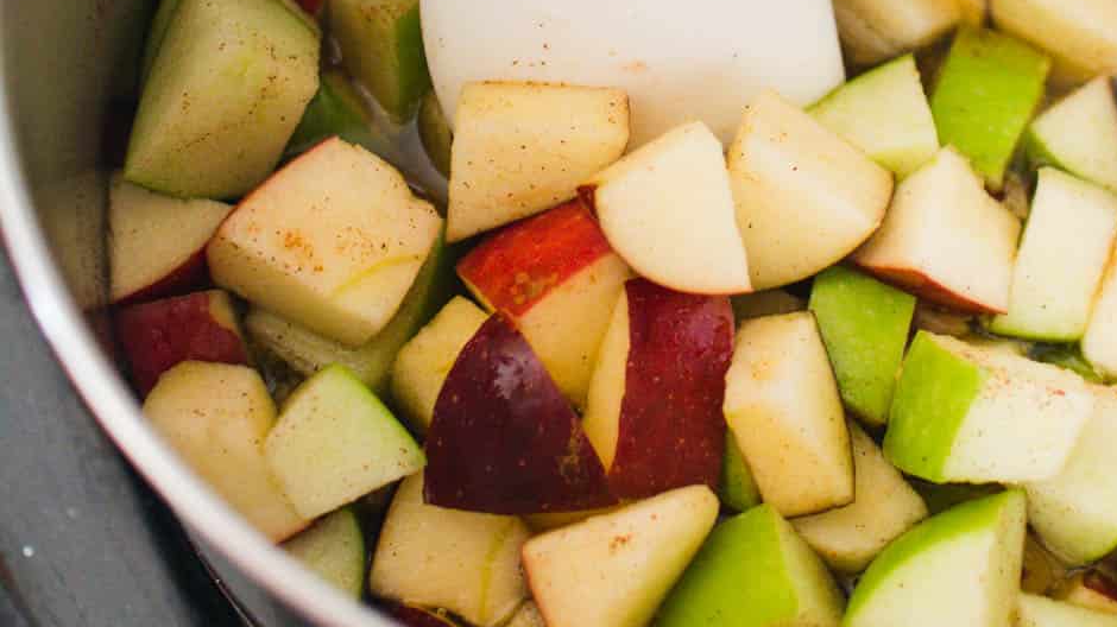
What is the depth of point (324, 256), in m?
0.415
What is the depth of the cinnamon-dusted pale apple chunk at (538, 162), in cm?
42.1
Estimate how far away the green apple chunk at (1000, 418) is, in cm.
40.9
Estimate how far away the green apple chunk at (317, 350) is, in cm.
42.1
